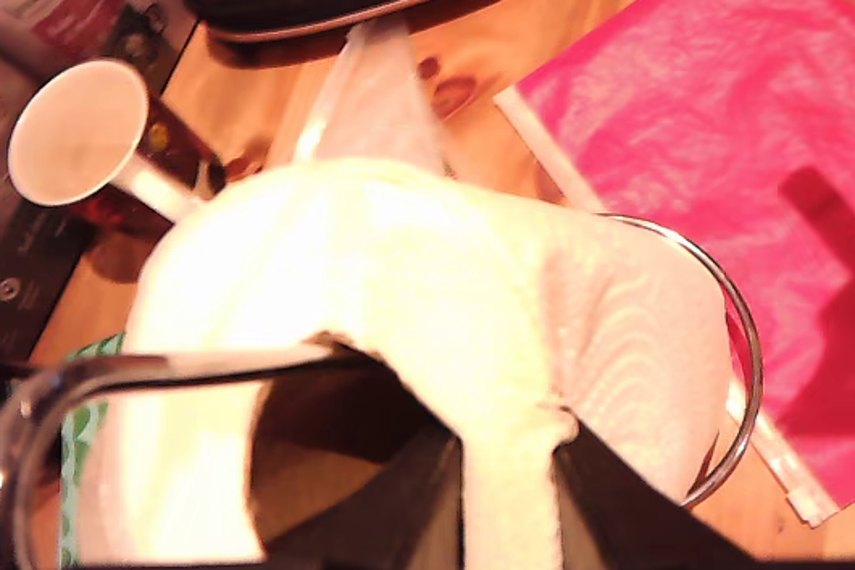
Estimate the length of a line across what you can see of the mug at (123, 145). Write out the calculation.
Physical size: about 7.0 cm
Edge pixels: (61, 205), (165, 106)
Size in the image = sqrt((165 - 61)^2 + (205 - 106)^2) = 144 px
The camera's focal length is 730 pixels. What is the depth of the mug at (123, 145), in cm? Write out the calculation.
Depth = focal length * physical size / size in the image = 730 * 7.0 / 144 = 35.5 cm
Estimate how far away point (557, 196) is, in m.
0.375
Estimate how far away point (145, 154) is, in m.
0.367
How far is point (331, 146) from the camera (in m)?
0.422
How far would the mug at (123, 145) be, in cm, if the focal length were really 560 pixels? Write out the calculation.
Depth = focal length * physical size / size in the image = 560 * 7.0 / 144 = 27.2 cm
